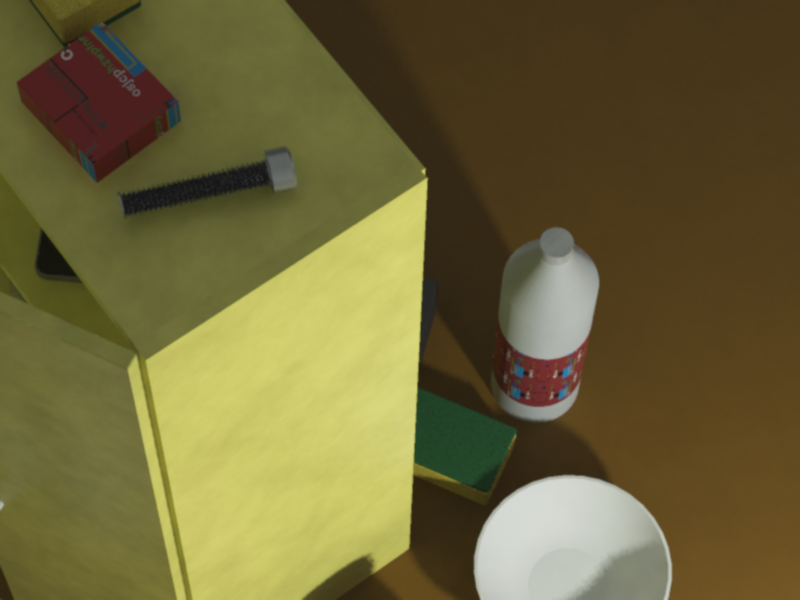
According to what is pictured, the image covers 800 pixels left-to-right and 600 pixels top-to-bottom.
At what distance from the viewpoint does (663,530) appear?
2.409 m

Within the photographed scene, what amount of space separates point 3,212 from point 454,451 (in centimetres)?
60.3

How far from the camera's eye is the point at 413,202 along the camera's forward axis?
172.7 centimetres

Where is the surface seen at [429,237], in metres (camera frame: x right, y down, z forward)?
(0.030, -0.064, 2.541)

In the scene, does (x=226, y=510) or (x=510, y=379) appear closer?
(x=226, y=510)

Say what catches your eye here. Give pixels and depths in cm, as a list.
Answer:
- box [99, 101]: 169.7 cm
- bottle [543, 327]: 225.2 cm

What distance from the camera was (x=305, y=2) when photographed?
8.722ft

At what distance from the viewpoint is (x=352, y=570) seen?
2.334 m

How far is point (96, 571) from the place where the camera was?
212.0cm

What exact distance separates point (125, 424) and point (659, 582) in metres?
0.761

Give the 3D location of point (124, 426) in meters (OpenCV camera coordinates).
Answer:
(-0.194, 0.089, 1.749)

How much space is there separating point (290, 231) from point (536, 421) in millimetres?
808

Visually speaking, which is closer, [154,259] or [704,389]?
[154,259]

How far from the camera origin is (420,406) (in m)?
2.418

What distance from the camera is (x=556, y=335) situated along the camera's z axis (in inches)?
89.25

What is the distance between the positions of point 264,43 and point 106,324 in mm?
300

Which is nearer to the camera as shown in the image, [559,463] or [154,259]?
[154,259]

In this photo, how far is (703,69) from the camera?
2.630 m
